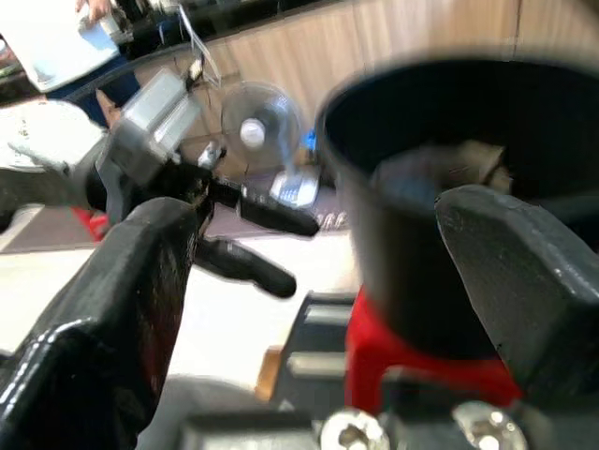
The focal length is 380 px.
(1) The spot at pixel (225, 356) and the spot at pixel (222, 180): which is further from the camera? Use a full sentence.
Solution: Depth comparison of the spot at pixel (225, 356) and the spot at pixel (222, 180): the farther is the spot at pixel (225, 356).
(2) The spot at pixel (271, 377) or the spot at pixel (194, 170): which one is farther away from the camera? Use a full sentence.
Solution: Of the pair the spot at pixel (271, 377) and the spot at pixel (194, 170), the one farther out is the spot at pixel (271, 377).
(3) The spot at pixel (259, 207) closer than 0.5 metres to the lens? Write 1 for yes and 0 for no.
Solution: 1
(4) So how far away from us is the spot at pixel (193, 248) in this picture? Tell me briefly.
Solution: The depth of the spot at pixel (193, 248) is 0.094 metres.
